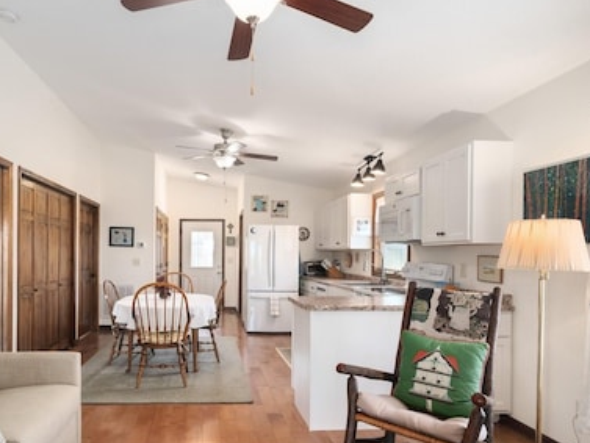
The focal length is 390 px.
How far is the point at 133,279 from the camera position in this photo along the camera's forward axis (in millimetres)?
5703

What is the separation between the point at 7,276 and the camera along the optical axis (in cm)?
291

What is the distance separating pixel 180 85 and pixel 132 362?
282cm

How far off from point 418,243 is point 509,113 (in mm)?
1458

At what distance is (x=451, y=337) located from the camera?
229 centimetres

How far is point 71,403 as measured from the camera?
1834 mm

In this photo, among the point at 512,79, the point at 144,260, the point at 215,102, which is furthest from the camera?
the point at 144,260

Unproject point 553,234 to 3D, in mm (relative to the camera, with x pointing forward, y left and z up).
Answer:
(2290, -1282, -84)

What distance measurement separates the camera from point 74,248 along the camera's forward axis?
182 inches

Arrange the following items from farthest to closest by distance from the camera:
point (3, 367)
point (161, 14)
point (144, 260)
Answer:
point (144, 260)
point (161, 14)
point (3, 367)

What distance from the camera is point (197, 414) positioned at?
2.78 meters

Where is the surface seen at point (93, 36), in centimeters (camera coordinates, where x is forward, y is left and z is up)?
(279, 151, 136)

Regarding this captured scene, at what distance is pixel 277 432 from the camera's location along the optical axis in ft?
8.50

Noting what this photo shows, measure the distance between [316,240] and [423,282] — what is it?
301 cm

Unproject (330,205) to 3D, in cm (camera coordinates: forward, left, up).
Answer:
(630, -48, 21)

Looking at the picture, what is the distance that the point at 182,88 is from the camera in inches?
136

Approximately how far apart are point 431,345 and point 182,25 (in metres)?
2.42

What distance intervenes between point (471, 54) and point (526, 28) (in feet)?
0.99

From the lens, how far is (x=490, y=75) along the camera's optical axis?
9.68 feet

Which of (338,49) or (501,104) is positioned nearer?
(338,49)

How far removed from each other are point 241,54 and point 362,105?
156 centimetres

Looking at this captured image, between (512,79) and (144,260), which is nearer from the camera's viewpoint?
(512,79)

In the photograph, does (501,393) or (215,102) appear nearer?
(501,393)
